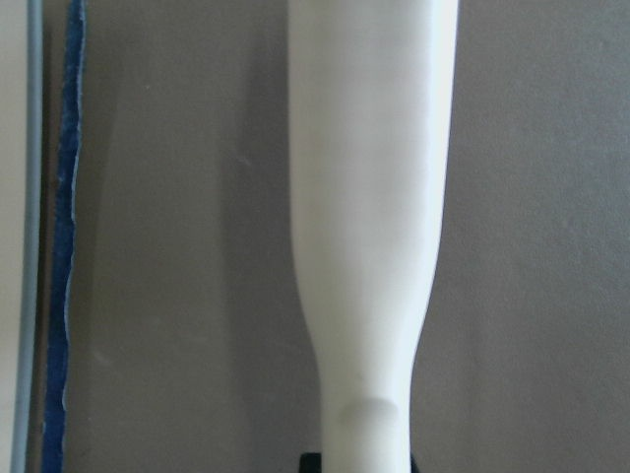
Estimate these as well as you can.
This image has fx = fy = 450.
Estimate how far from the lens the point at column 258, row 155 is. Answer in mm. 203
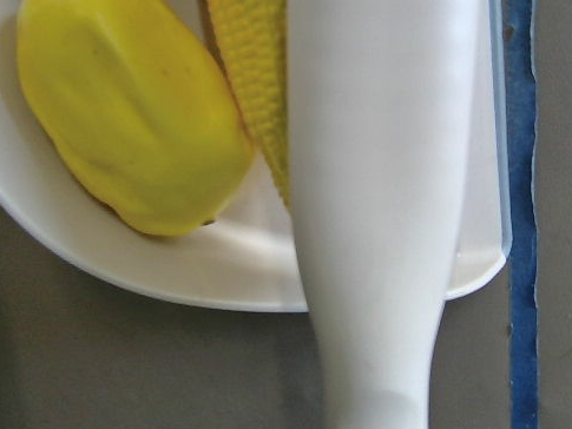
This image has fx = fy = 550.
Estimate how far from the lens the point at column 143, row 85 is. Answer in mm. 162
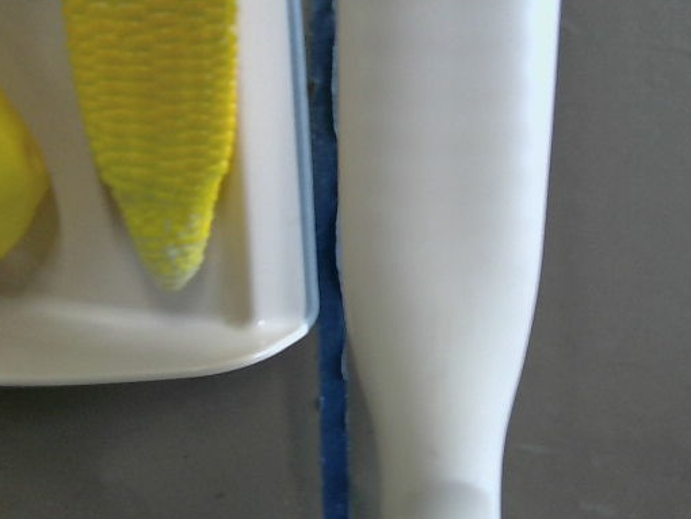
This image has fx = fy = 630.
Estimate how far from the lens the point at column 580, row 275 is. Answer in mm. 210
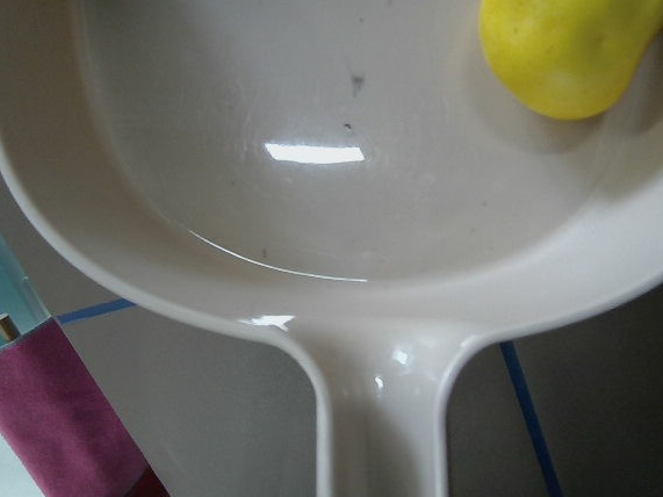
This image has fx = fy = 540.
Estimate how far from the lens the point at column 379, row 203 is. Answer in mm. 184
